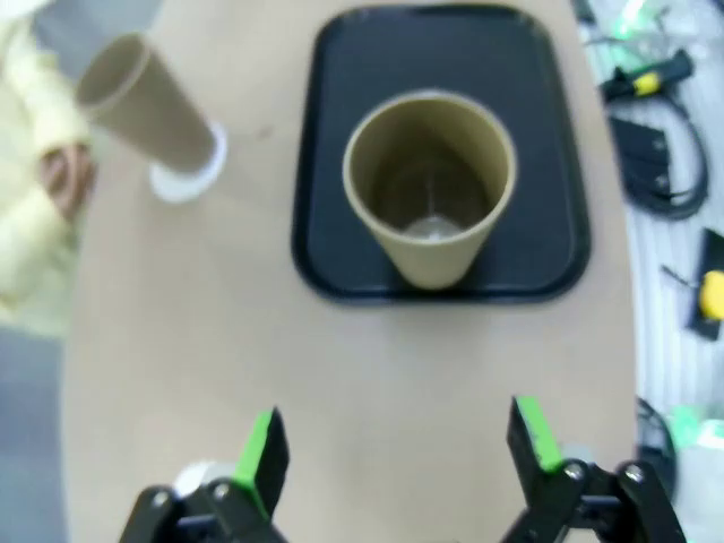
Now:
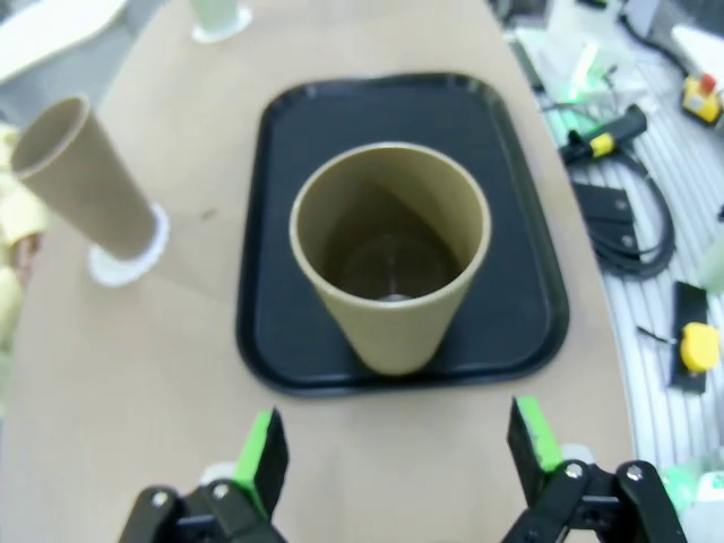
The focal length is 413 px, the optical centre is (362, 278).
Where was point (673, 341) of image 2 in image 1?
[694, 284]
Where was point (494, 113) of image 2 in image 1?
[540, 47]
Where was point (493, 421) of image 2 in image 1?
[513, 336]
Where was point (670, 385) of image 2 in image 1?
[685, 327]
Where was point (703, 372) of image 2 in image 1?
[717, 321]
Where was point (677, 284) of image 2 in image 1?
[705, 231]
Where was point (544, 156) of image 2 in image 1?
[584, 93]
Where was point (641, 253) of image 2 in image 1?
[673, 196]
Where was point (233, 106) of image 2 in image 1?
[285, 30]
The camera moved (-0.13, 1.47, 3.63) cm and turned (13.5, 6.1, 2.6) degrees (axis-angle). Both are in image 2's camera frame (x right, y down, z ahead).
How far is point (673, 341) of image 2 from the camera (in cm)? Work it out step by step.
In image 1: (694, 284)
Lens distortion: too large to triangulate
Depth ~ 41.5 cm
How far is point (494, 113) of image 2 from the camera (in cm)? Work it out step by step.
In image 1: (540, 47)
Lens distortion: too large to triangulate
Depth ~ 40.3 cm
